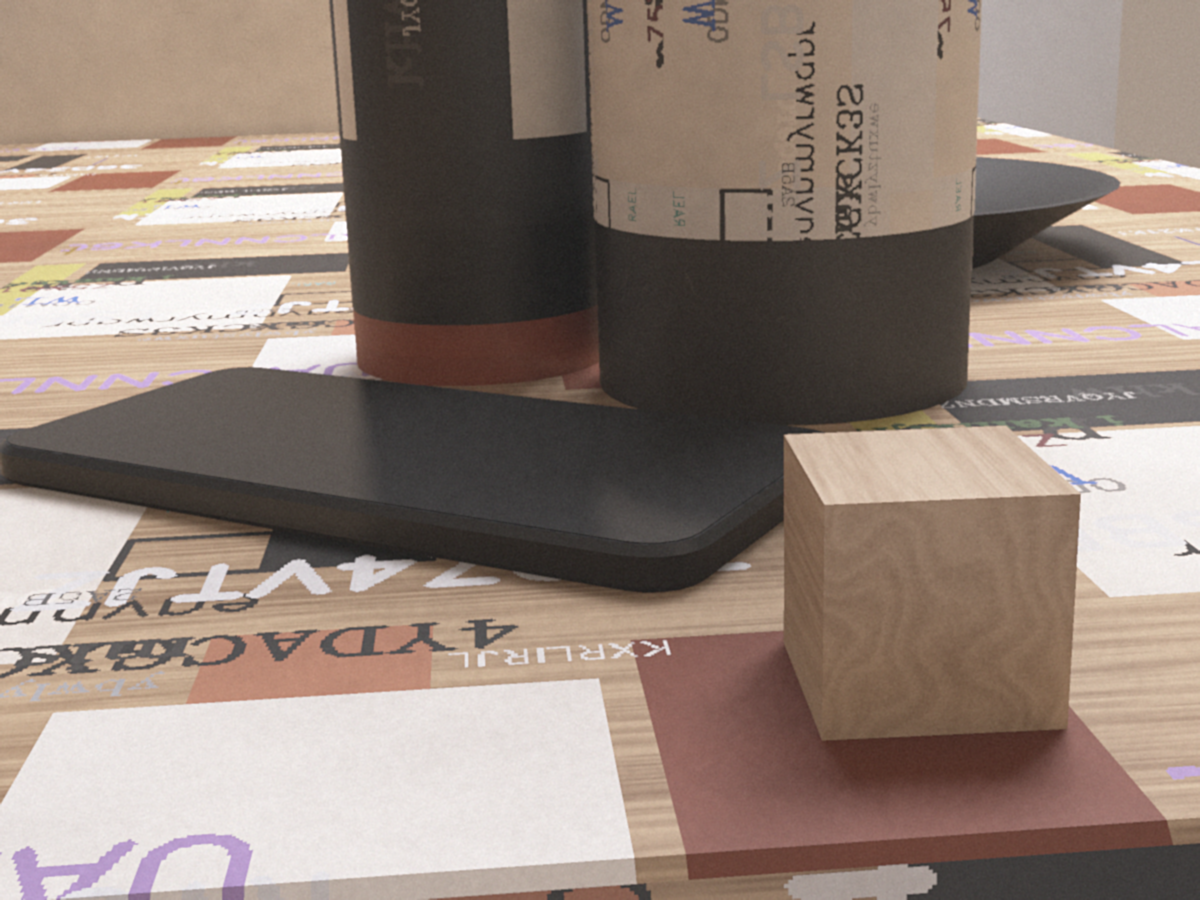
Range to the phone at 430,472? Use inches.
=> Around 11.2 inches
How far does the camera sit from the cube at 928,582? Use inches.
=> Around 7.5 inches
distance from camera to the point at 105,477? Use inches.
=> Around 11.7 inches
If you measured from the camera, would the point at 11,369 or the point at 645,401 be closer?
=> The point at 645,401
